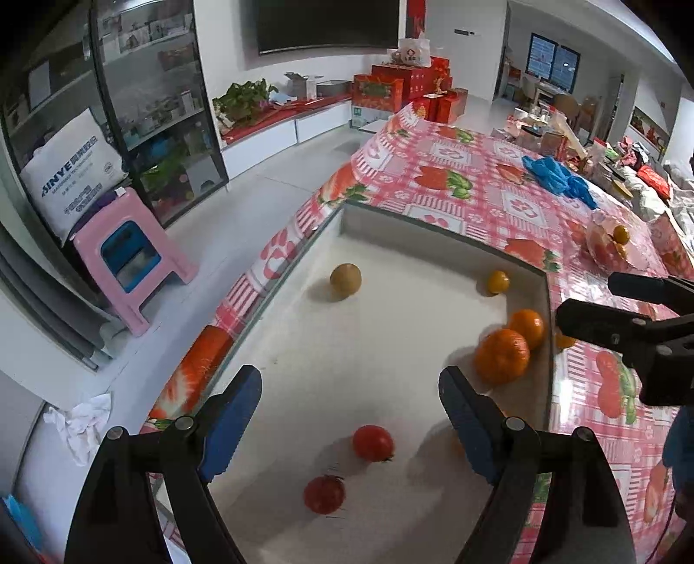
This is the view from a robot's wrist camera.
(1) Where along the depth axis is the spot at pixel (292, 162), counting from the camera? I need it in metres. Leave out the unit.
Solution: 1.476
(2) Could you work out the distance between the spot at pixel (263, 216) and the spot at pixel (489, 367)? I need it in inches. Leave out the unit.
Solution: 47.3
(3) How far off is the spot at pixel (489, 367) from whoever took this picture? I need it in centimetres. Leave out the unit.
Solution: 16.2
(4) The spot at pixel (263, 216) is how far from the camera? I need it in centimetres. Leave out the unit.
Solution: 116.9
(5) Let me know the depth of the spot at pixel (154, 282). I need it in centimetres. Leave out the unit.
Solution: 80.0
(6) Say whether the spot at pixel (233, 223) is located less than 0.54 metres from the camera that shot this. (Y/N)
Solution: N
